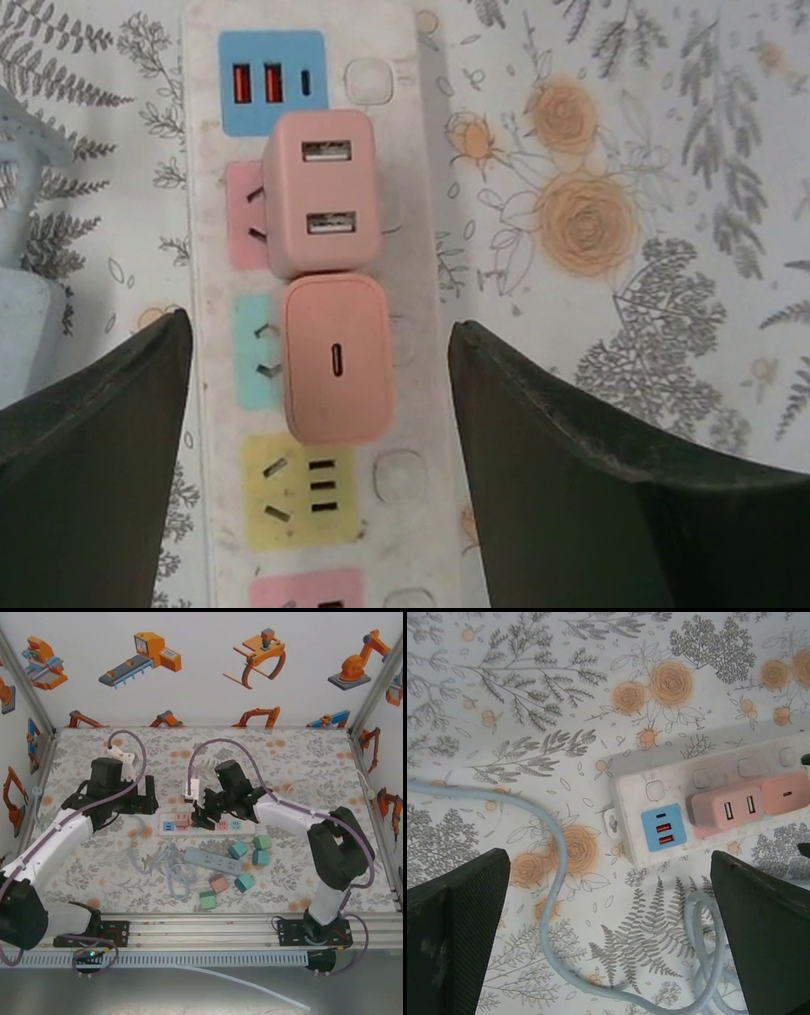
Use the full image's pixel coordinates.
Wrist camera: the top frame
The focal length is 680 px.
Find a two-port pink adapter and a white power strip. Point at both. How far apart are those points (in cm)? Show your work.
Two-port pink adapter: at (322, 199), depth ≈ 16.8 cm
White power strip: at (406, 180), depth ≈ 22.0 cm
Difference across the image ≈ 2.8 cm
Depth difference = 22.0 - 16.8 = 5.2 cm
Total distance = sqrt(difference across the image^2 + depth difference^2) = sqrt(2.8^2 + 5.2^2) = 5.9 cm
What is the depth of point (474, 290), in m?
0.251
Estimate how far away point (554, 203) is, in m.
0.259
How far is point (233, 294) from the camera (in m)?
0.208
